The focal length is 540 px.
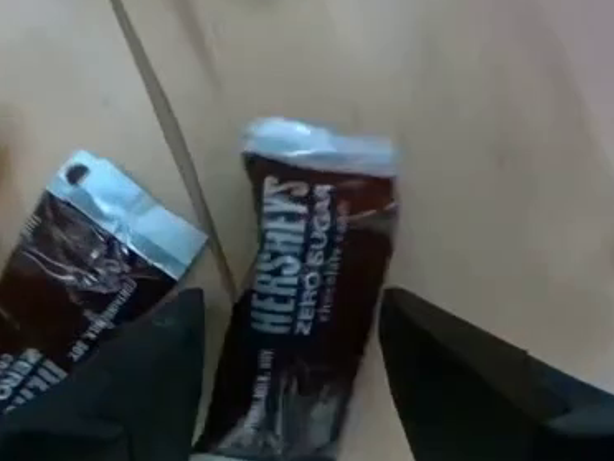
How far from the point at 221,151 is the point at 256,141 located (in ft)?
0.038

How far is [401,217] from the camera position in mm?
118

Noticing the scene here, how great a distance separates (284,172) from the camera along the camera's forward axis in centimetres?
10.2

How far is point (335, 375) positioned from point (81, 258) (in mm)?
55

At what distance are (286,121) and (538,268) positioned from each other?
63 mm

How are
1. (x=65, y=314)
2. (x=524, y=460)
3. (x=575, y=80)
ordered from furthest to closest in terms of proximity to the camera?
(x=575, y=80), (x=65, y=314), (x=524, y=460)

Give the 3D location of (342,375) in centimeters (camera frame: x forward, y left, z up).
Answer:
(10.8, -0.7, -2.9)

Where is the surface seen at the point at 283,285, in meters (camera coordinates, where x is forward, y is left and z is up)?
(0.103, 0.005, -0.010)

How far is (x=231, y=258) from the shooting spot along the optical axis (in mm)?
113

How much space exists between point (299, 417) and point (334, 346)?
0.051 feet

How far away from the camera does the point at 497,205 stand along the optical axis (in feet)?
0.397

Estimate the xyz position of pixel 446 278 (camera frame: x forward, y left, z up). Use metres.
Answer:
(0.119, -0.030, -0.010)

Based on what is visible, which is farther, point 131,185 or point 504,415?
point 131,185

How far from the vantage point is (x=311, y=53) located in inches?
4.63

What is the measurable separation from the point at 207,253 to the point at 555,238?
0.076 metres

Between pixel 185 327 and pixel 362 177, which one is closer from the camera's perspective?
pixel 185 327

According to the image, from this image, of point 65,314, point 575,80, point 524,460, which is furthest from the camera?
point 575,80

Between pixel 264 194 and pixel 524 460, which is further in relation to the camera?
pixel 264 194

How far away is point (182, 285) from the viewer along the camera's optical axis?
4.38 inches

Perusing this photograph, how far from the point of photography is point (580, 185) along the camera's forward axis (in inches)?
4.87

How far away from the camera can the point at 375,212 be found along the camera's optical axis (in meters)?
0.106

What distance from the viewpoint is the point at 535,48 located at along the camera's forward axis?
0.124 meters

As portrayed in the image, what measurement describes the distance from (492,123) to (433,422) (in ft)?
0.221
